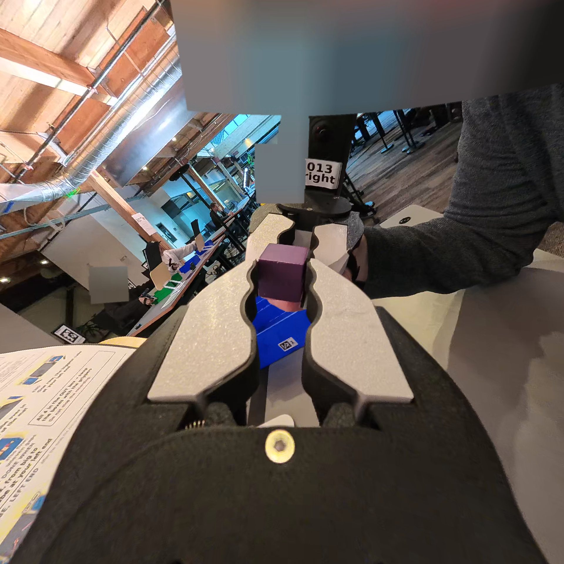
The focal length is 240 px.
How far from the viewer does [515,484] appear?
9.07 inches

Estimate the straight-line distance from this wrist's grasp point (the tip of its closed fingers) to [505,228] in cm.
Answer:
34.9

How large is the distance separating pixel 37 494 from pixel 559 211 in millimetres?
653

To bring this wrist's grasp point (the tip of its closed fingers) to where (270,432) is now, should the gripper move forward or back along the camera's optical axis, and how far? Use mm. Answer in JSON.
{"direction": "back", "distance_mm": 92}

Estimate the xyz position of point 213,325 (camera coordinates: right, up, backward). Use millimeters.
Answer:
(-24, -15, -84)

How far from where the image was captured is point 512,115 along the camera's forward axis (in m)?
0.249

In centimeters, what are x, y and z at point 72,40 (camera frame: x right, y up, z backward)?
(-239.4, 275.2, -269.9)

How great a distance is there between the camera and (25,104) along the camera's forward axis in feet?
9.699

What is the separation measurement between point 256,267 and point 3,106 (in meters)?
4.717

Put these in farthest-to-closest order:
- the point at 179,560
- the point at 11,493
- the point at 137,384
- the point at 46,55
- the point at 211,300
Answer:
1. the point at 46,55
2. the point at 11,493
3. the point at 211,300
4. the point at 137,384
5. the point at 179,560

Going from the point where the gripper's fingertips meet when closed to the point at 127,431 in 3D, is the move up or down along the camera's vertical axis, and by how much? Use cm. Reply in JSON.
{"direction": "down", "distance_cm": 4.5}

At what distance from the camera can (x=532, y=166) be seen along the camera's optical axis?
25.9cm

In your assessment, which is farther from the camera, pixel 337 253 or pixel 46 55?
pixel 46 55

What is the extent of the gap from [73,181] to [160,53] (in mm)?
2207

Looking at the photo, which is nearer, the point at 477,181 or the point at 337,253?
the point at 337,253

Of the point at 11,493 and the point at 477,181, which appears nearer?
the point at 11,493

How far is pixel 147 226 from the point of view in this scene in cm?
438.4

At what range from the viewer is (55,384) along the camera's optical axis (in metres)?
0.342

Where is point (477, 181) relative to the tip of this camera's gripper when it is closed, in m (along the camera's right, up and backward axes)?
(0.253, 0.119, -0.163)

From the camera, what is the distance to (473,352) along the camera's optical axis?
0.338 metres

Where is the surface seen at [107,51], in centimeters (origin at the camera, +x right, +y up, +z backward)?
(-229.8, 304.2, -312.4)

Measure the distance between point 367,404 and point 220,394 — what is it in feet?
0.129

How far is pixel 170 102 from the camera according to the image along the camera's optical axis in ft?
11.978

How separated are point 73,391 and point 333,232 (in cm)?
41.5

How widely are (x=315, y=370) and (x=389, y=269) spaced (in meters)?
0.265

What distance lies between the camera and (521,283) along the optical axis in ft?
1.211

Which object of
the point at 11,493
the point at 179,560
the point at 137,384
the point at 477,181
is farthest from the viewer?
the point at 477,181
